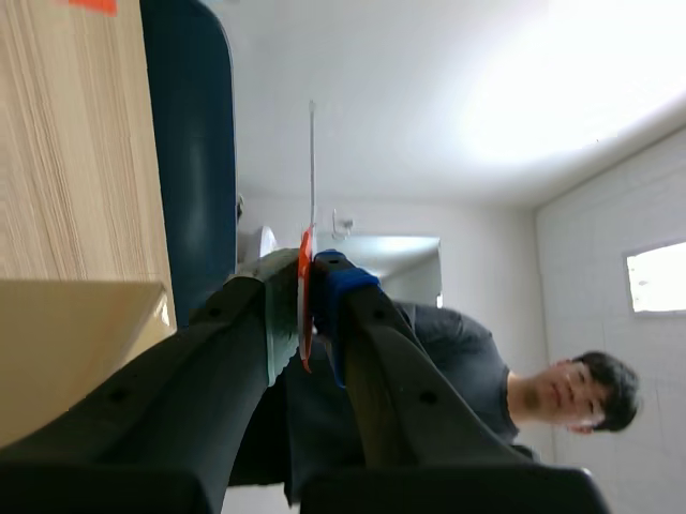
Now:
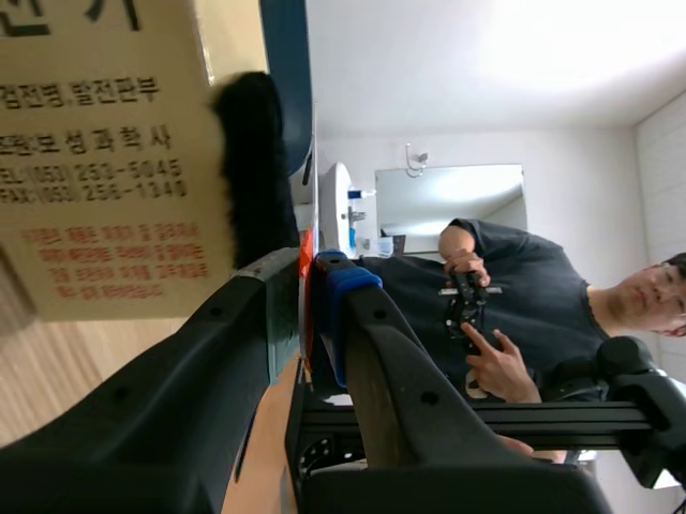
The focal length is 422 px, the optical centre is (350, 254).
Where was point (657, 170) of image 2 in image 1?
[553, 252]
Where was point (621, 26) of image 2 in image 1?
[523, 135]
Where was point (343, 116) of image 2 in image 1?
[272, 180]
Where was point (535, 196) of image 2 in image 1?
[450, 268]
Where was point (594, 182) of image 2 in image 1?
[502, 258]
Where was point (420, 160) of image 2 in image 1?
[346, 225]
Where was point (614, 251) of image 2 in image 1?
[518, 321]
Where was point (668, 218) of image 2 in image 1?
[562, 296]
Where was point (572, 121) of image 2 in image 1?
[484, 202]
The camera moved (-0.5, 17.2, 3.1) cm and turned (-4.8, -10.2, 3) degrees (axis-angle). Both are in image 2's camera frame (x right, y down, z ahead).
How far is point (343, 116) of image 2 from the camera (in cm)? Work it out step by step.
In image 1: (272, 180)
Lens distortion: small
With the camera's turn undone = (272, 180) rotated by (4.8, 10.2, -3) degrees = (343, 147)
Shift in y = 147 - 116 = 31 px
Pixels from centre = 147 - 254 = -107 px
Depth = (focal length · move down - pixels from centre · move ahead) / shift = (422 · 17.2 - (-107) · 3.1) / 31 = (7258.4 - (-331.7)) / 31 = 7590.1 / 31 = 244.8 cm
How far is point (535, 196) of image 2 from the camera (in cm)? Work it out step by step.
In image 1: (450, 268)
Lens distortion: small
With the camera's turn undone = (450, 268) rotated by (4.8, 10.2, -3) degrees = (534, 225)
Shift in y = 225 - 196 = 29 px
Pixels from centre = 225 - 254 = -29 px
Depth = (focal length · move down - pixels from centre · move ahead) / shift = (422 · 17.2 - (-29) · 3.1) / 29 = (7258.4 - (-89.9)) / 29 = 7348.3 / 29 = 253.4 cm
